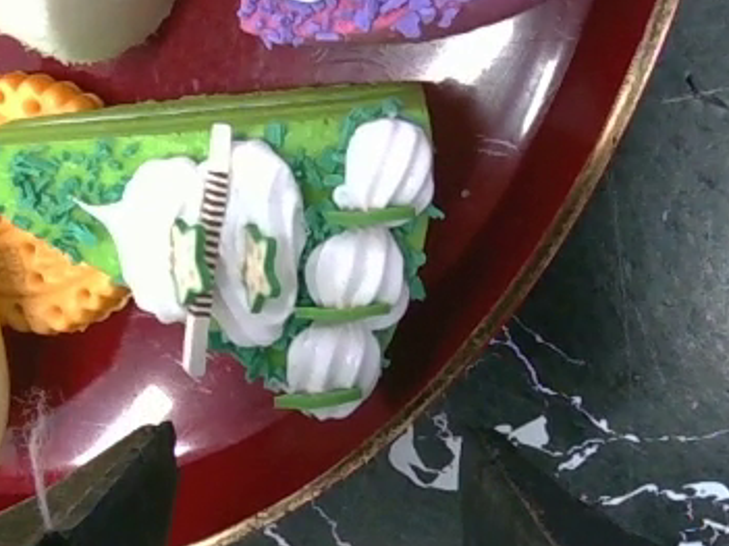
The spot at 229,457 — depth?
It's about 0.175 metres away.
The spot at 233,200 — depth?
It's about 0.121 metres away.
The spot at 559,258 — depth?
It's about 0.158 metres away.
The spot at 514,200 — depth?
It's about 0.147 metres away.
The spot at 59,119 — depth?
It's about 0.146 metres away.
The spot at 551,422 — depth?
It's about 0.165 metres away.
